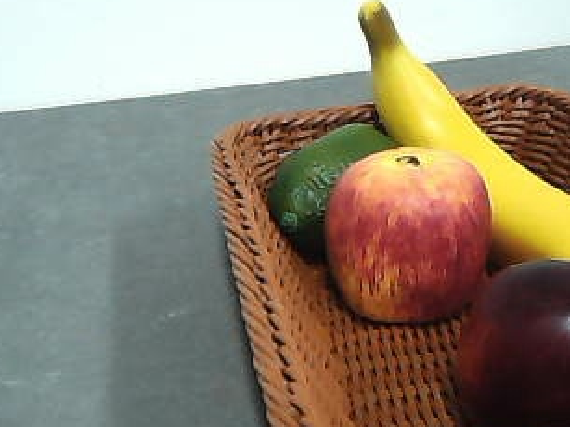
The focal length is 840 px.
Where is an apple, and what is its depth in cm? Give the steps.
Pixel: (409, 207)
Edges: (408, 147), (408, 322)
Size in the image = 322 − 147 = 175 px
True size ≈ 7.2 cm
Depth = focal length × true size ÷ size in the image = 840 × 7.2 ÷ 175 = 34.6 cm
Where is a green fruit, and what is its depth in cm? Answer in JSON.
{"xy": [305, 179], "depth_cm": 39.0}
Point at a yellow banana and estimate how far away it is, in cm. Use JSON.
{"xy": [541, 221], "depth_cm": 35.4}
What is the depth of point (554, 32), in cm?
73.5
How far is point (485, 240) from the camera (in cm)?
34.5
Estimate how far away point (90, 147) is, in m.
0.61
